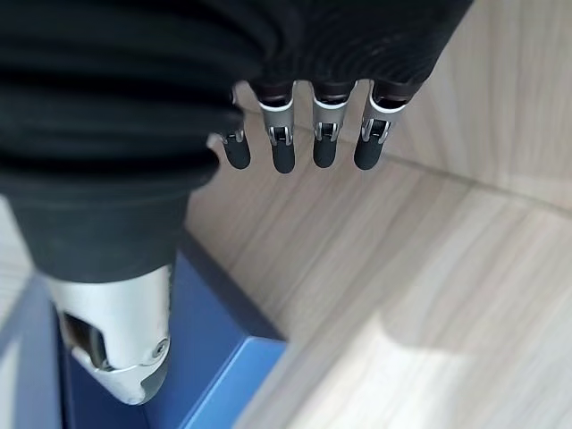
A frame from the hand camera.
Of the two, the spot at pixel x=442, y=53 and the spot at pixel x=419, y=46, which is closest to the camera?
The spot at pixel x=419, y=46.
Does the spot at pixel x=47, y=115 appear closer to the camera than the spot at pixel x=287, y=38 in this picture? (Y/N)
Y.
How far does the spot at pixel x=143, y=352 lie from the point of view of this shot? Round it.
0.07 m.
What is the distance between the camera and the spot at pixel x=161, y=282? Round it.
0.06 m.
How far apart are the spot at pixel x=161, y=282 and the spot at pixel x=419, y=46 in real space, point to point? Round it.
0.08 m.
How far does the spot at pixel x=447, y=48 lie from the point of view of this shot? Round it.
0.09 m.
